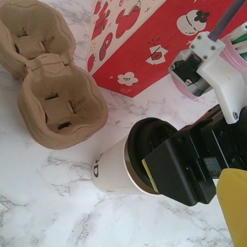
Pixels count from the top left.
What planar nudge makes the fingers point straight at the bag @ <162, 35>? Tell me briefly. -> The move is 7.5 centimeters right and 0.8 centimeters up.
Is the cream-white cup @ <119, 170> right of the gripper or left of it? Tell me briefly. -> Right, no doubt.
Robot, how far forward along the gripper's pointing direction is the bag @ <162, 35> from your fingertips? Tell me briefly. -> 25.3 centimeters in the pointing direction.
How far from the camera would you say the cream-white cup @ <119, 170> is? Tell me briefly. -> I'd estimate 26.7 centimeters.
